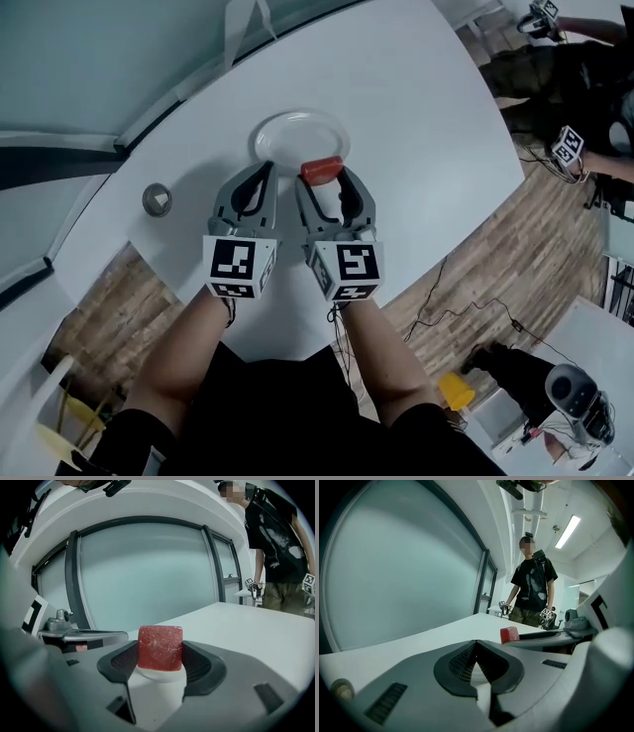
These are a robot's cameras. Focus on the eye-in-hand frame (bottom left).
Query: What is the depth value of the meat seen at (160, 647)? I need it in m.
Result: 0.086
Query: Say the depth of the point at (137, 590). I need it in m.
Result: 0.659
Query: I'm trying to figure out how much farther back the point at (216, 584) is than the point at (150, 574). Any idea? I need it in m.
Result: 0.243
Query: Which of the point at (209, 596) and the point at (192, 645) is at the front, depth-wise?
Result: point at (192, 645)
